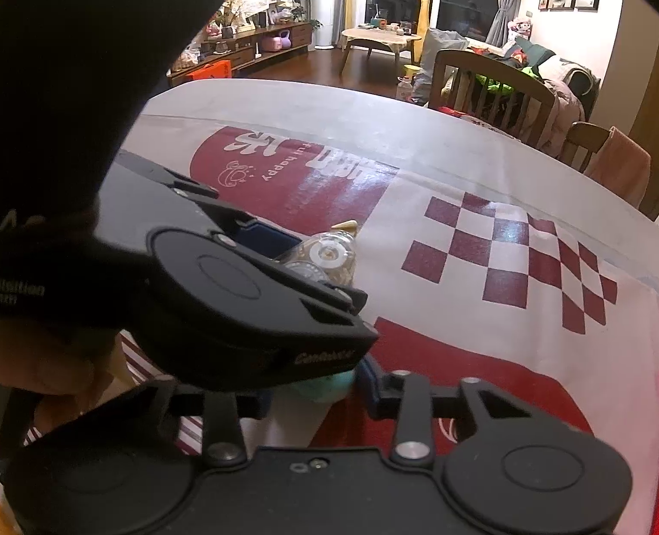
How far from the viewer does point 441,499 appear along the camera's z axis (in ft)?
0.14

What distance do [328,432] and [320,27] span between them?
461.1 cm

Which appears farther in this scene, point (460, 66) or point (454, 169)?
point (460, 66)

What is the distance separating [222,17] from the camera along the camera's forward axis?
2.21 meters

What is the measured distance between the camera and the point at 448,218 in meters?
0.26

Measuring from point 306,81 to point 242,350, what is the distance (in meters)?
3.11

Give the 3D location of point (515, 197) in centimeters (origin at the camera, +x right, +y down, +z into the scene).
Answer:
(19.4, -7.6, 29.2)

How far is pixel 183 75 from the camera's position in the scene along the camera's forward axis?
77.16 inches

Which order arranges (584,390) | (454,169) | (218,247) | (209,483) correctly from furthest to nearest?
1. (454,169)
2. (584,390)
3. (218,247)
4. (209,483)

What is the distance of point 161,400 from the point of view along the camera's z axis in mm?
70

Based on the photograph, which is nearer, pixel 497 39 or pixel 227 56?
pixel 227 56

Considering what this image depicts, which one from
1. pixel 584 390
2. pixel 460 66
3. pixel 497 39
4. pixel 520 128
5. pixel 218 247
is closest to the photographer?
pixel 218 247

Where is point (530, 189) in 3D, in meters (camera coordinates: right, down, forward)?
(0.228, -0.091, 0.308)

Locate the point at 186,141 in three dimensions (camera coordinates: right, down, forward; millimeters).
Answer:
(-166, -150, 332)

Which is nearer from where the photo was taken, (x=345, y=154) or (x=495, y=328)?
(x=495, y=328)

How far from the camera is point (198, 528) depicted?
1.33 inches

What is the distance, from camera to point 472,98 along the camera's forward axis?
1372 millimetres

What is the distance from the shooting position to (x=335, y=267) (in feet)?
0.62

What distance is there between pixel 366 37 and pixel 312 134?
3004mm

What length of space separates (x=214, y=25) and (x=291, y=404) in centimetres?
324.2

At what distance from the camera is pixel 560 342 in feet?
0.56

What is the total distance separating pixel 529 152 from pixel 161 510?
507 mm

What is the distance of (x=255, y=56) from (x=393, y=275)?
11.014 feet
